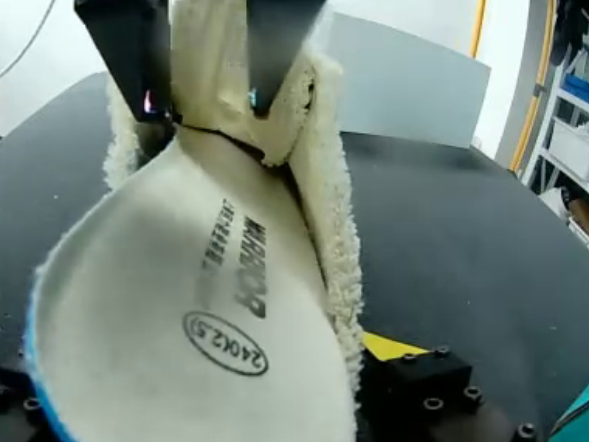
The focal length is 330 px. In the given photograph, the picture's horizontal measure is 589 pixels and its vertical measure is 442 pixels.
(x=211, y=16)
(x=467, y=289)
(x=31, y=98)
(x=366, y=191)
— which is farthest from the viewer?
(x=31, y=98)

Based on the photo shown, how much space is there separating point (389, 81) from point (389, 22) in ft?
4.81

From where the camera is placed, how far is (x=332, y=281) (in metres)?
0.10

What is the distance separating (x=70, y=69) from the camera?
118.9 cm

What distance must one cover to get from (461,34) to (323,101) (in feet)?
6.77

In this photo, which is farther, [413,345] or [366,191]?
[366,191]

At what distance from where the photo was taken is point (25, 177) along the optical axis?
0.19 meters

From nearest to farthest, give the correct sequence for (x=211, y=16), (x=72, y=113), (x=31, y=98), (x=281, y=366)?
(x=281, y=366) < (x=211, y=16) < (x=72, y=113) < (x=31, y=98)

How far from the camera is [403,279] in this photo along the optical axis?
7.04 inches

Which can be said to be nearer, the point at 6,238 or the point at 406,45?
the point at 6,238

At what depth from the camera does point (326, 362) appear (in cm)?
7.2

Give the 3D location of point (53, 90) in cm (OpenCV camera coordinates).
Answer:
(-118.4, -67.6, 121.6)

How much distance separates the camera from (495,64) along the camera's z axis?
1.68 m

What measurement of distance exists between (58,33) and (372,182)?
1.65 m

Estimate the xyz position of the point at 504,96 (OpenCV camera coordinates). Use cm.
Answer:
(140.0, -77.5, 168.2)

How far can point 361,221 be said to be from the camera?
0.22 meters

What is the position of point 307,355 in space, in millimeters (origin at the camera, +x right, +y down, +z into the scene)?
(4, 31, 70)

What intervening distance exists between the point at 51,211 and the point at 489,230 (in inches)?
13.27

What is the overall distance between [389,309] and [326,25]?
29.8cm

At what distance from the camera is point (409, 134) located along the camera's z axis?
418 mm

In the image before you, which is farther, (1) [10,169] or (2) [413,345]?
(1) [10,169]

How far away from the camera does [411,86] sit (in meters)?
0.37

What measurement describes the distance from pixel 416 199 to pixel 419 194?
0.51 inches
